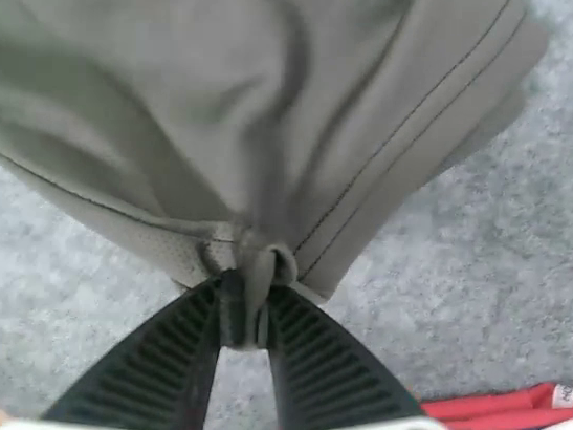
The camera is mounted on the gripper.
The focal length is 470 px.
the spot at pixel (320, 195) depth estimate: 173 millimetres
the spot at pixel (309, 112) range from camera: 165 millimetres
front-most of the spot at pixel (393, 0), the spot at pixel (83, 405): the spot at pixel (83, 405)
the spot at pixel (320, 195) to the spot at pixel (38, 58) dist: 108 millimetres
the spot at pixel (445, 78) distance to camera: 160 millimetres
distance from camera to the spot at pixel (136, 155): 167 millimetres
